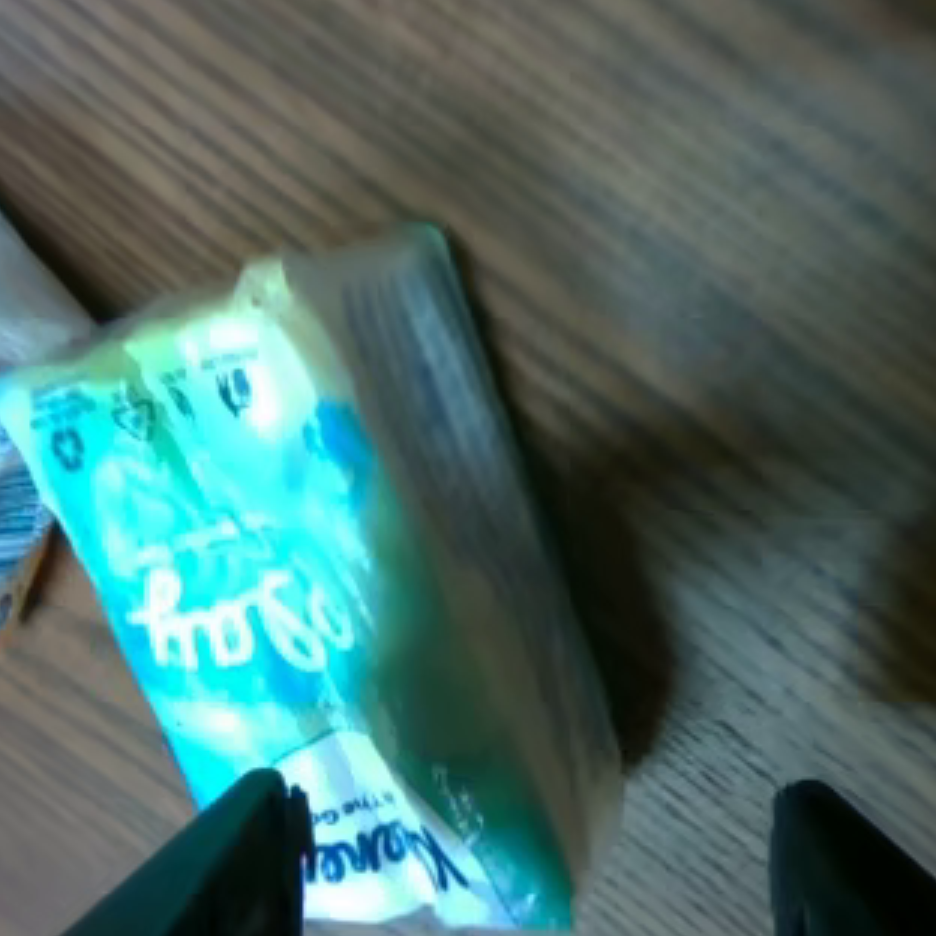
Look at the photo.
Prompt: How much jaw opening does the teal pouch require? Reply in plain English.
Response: It's about 0.049 m across.

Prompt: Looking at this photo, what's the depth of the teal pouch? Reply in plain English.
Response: The depth is 0.091 m.

